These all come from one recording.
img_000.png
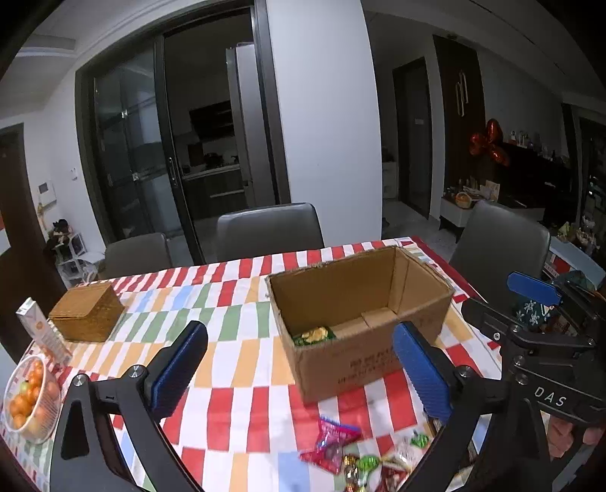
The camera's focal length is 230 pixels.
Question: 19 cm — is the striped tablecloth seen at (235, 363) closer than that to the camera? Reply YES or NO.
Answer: NO

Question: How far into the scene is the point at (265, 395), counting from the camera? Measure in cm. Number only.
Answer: 31.8

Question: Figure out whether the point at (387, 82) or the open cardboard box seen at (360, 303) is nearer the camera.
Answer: open cardboard box seen at (360, 303)

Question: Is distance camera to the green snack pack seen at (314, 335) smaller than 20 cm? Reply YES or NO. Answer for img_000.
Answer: NO

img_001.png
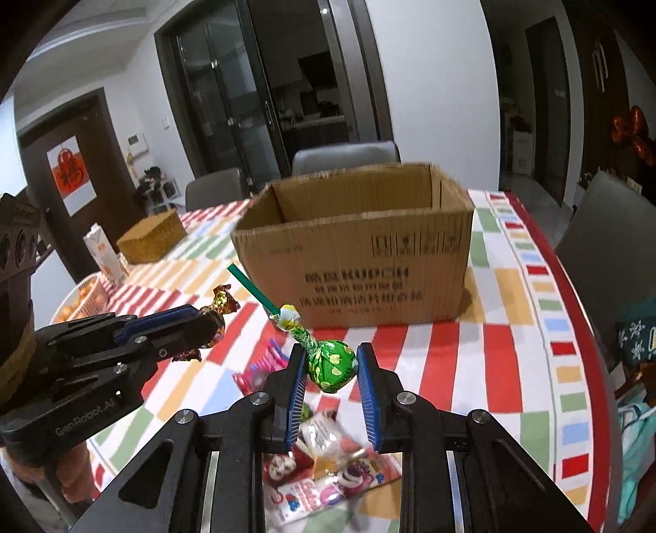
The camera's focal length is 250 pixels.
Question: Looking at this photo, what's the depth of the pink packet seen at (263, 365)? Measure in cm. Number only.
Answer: 25.1

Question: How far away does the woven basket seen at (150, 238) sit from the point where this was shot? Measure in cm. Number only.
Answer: 57.4

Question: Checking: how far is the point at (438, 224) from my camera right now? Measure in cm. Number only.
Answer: 19.4

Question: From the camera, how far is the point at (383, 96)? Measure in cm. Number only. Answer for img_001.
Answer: 101.8

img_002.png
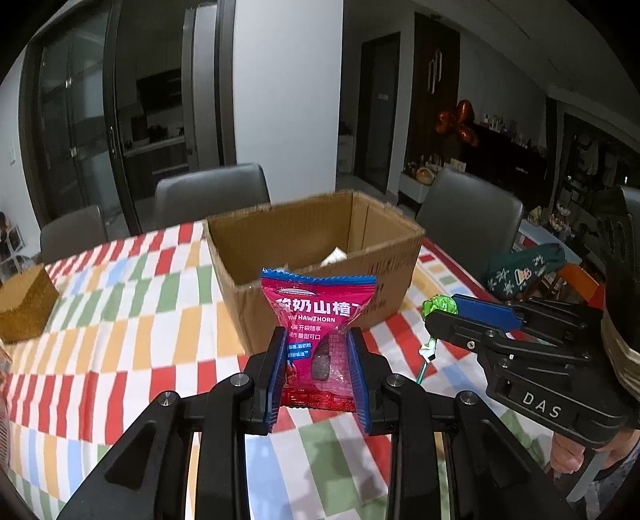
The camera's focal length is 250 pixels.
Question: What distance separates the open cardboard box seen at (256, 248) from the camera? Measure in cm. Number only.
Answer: 33.5

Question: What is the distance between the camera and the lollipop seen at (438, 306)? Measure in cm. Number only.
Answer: 14.8

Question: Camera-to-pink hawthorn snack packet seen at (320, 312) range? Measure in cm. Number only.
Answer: 11.1

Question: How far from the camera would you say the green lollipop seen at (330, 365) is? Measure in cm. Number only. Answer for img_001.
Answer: 10.6

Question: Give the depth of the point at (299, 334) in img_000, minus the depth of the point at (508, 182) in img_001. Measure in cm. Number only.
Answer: -185.4

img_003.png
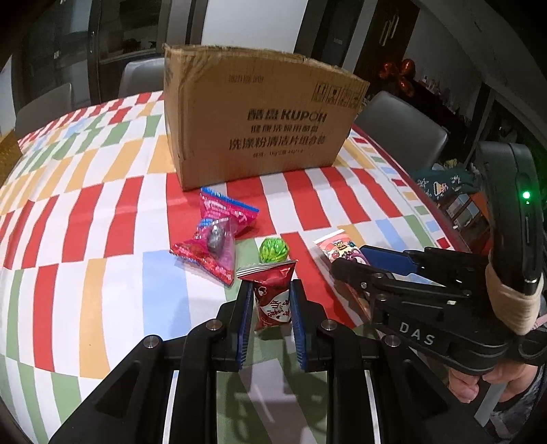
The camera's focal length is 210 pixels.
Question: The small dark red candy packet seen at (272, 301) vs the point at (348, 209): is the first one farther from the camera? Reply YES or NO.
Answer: NO

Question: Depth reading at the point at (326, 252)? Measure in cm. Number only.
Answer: 17.2

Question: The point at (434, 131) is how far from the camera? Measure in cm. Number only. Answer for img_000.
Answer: 203.9

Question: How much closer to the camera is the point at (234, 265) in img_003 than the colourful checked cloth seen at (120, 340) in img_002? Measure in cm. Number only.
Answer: 11.7

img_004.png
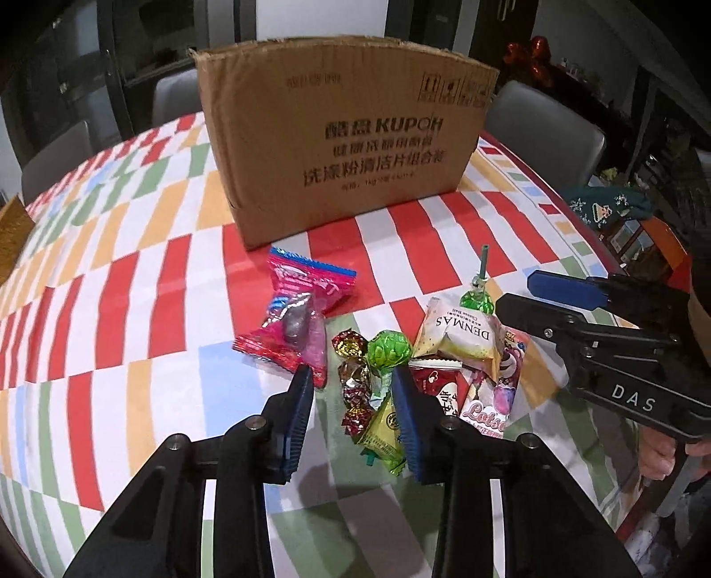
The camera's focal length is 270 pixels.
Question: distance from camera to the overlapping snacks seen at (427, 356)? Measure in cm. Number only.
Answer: 15.2

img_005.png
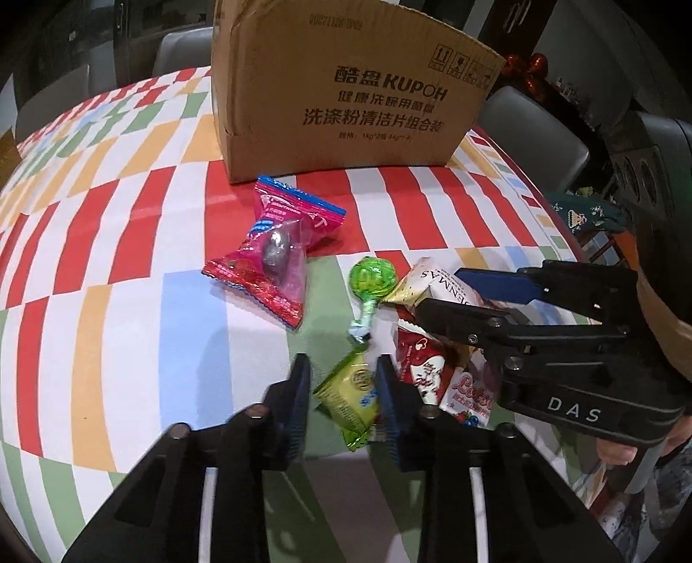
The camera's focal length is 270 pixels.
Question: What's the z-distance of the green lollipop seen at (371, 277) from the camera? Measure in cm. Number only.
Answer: 13.8

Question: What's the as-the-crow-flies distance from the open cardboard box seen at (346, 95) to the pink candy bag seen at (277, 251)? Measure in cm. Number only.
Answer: 11.9

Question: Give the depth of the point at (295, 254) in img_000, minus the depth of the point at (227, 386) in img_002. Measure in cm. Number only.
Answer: 63.0

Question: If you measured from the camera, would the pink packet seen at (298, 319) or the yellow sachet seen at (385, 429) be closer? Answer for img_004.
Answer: yellow sachet

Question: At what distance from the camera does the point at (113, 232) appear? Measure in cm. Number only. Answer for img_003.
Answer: 17.0

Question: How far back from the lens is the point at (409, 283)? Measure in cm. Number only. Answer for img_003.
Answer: 10.4

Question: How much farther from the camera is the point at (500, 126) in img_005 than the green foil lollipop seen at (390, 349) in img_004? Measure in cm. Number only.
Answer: 43.3

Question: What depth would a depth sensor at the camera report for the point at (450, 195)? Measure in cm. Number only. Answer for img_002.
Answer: 75.9

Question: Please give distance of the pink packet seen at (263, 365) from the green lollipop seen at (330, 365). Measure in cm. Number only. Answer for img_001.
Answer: 17.0

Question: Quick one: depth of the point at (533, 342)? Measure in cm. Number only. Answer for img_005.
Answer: 7.9

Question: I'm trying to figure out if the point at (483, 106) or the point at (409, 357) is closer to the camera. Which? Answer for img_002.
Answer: point at (409, 357)

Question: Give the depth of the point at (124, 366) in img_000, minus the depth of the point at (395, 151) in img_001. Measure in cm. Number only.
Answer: -32.1

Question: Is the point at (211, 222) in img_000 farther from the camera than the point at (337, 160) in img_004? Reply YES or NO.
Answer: YES

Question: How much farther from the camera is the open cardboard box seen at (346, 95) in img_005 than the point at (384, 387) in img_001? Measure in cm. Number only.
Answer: 5.7

